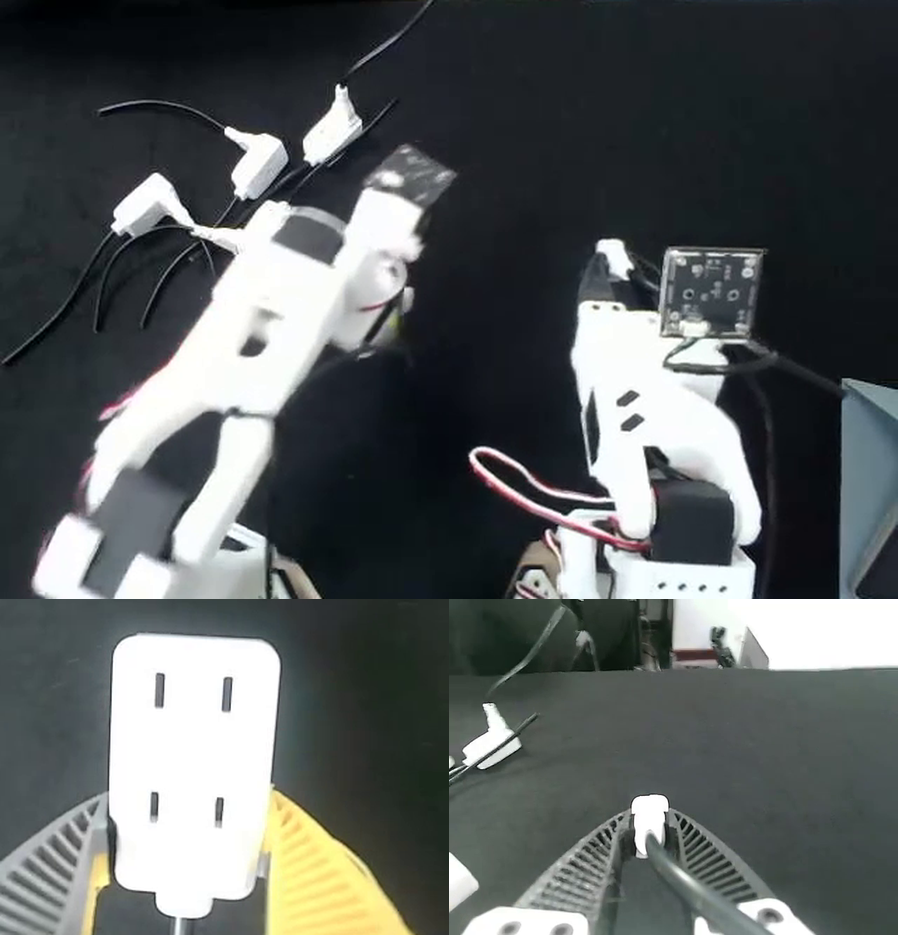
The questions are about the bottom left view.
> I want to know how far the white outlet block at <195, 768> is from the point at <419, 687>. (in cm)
8.6 centimetres.
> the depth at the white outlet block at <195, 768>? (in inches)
4.7 inches.
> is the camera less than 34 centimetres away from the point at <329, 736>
Yes.
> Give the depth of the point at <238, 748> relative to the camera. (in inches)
4.7 inches.
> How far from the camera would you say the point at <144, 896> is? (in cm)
19.1 centimetres.
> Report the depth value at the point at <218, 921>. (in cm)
19.6 centimetres.
